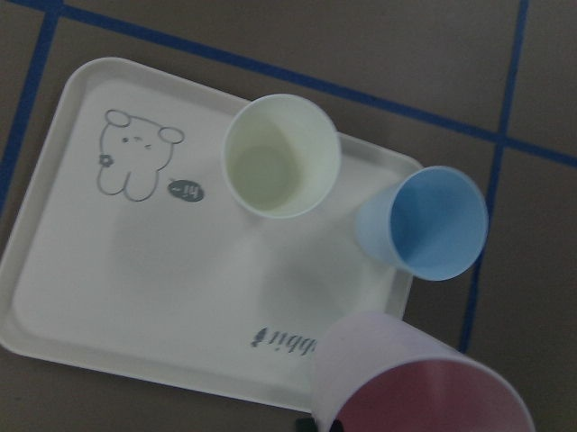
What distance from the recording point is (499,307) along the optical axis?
1.284 ft

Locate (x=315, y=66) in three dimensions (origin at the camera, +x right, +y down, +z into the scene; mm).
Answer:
(23, -131, 361)

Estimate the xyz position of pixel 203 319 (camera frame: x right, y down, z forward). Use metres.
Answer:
(-0.067, 0.078, 0.326)

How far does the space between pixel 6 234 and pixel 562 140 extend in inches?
19.56

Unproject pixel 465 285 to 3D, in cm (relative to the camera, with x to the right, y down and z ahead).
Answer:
(16.2, 6.2, 38.4)

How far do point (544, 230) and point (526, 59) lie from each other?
16.9 centimetres

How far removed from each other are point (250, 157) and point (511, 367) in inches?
12.22

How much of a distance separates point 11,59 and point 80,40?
51mm

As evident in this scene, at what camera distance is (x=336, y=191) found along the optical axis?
13.98 inches

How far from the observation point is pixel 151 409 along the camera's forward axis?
316 mm

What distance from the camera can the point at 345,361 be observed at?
185 mm

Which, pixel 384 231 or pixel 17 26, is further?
pixel 17 26

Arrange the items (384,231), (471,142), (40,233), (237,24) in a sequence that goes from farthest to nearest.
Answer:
(471,142), (237,24), (40,233), (384,231)

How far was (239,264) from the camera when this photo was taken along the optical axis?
0.334m

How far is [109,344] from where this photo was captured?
0.310m

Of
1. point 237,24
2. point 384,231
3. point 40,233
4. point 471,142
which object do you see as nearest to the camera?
point 384,231

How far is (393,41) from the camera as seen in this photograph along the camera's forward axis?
379 mm

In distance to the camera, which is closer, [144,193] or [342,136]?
[144,193]

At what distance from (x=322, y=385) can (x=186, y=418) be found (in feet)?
0.599

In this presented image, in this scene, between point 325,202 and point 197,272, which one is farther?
point 325,202

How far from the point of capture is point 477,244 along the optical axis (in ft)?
0.954

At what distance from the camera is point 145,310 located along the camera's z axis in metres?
0.317

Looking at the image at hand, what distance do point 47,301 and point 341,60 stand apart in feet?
0.994
